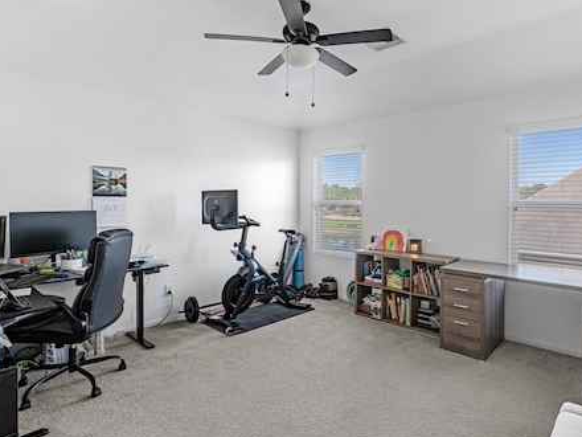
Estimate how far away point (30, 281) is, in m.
2.795
